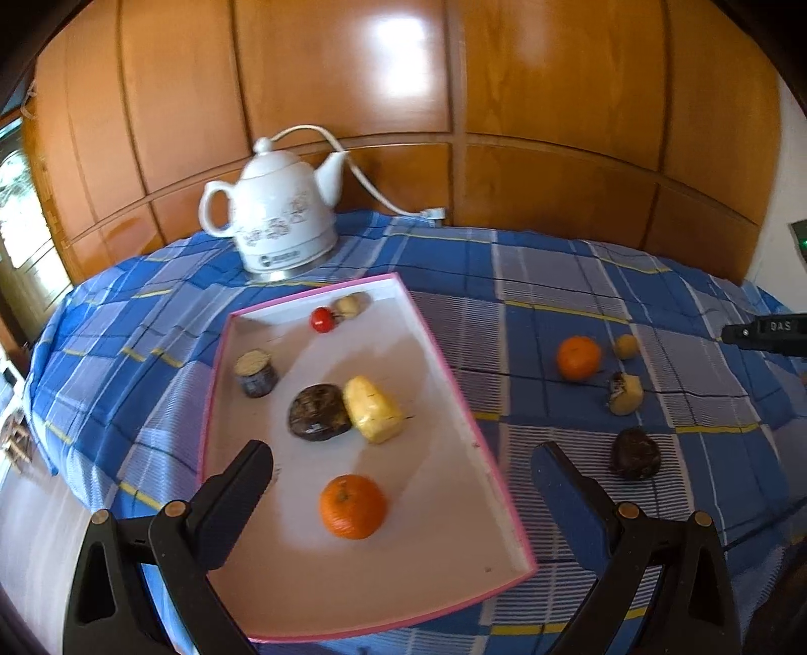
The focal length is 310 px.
### If this image were projected onto a see-through screen, is the white kettle on the left or right for viewers behind the screen?
1) right
2) left
1)

### Is the dark round fruit at [634, 453]'s pixel x-coordinate less than half the image width?
1) yes
2) no
2)

### Applying a synthetic depth-of-field filter focused right near the lens, which would lose less detail, the small pale fruit at [377, 414] or the white kettle?
1) the small pale fruit
2) the white kettle
1)

### To have a horizontal scan of the image reach the white kettle only after the dark round fruit at [634, 453], should it begin at the left or right edge?
1) right
2) left
1)

### A scan reads the image's pixels row by row starting from the bottom. Which does it reach first, the white kettle or the small pale fruit at [377, 414]?
1) the white kettle
2) the small pale fruit
2)

